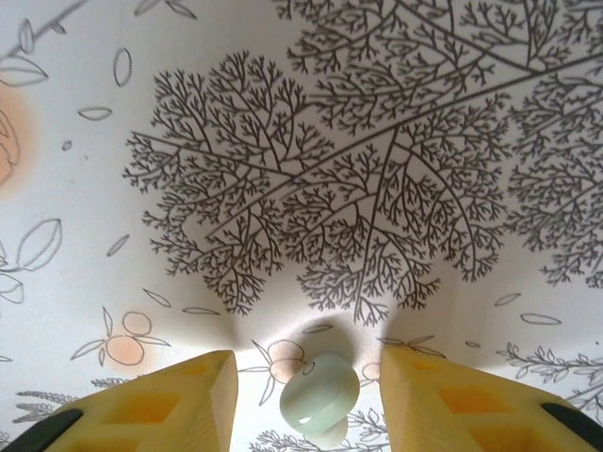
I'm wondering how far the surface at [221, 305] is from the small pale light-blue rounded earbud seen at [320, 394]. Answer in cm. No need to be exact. My estimate is 3 cm.
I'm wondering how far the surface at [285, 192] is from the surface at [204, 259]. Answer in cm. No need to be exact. My estimate is 3 cm.
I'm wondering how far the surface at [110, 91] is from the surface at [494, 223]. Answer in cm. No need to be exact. My estimate is 9 cm.
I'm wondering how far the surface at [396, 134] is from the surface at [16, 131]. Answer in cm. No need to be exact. My estimate is 9 cm.
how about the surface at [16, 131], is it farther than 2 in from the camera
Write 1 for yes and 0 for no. 1
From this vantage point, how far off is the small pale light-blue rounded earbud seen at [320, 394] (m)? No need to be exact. The depth is 0.09 m.
